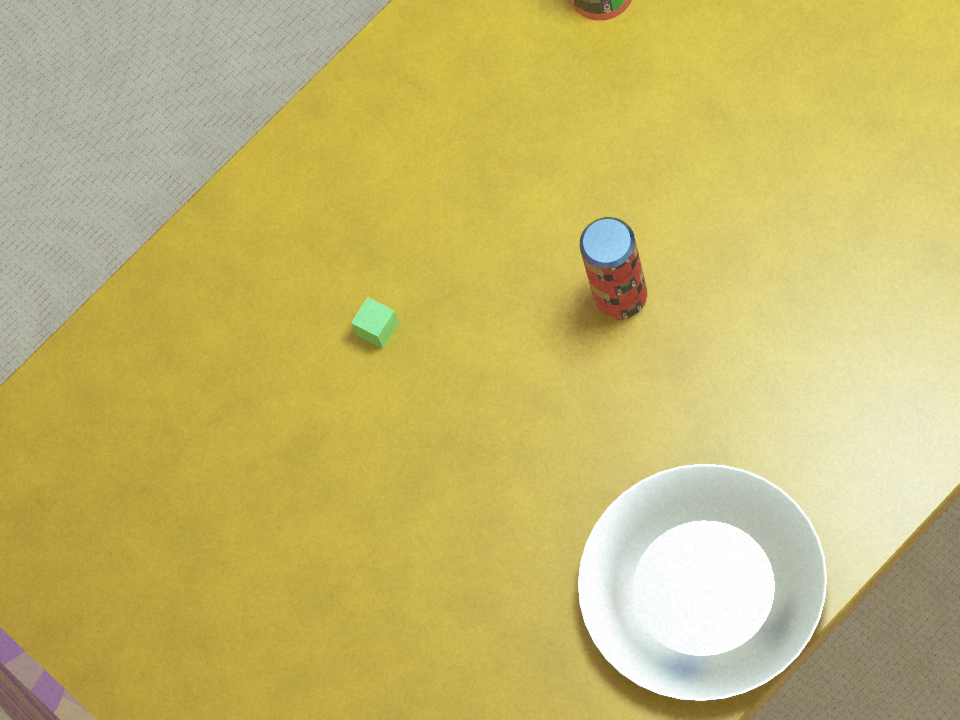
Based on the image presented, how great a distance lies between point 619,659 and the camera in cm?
327.9

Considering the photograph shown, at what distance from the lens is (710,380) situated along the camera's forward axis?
11.139ft

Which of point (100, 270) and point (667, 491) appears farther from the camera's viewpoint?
point (100, 270)

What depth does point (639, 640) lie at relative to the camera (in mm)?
3298

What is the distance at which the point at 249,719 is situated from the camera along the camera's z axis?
333.0 cm

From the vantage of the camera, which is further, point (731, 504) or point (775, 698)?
point (775, 698)

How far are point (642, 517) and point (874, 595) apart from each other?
95.8 centimetres

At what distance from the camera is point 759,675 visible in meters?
3.256

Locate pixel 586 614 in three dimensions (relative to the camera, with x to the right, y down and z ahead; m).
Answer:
(0.100, 0.239, 3.297)

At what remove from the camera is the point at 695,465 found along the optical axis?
10.951 ft

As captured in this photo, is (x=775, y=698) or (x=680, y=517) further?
(x=775, y=698)

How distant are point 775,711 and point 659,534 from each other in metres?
0.911

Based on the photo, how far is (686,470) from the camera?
3.338m

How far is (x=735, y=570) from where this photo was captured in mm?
3315

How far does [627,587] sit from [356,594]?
26.1 cm

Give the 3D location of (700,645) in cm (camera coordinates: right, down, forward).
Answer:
(20.7, 26.8, 329.2)

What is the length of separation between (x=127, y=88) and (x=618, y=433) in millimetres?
1447

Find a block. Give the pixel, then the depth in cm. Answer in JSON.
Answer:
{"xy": [375, 322], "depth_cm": 343.3}
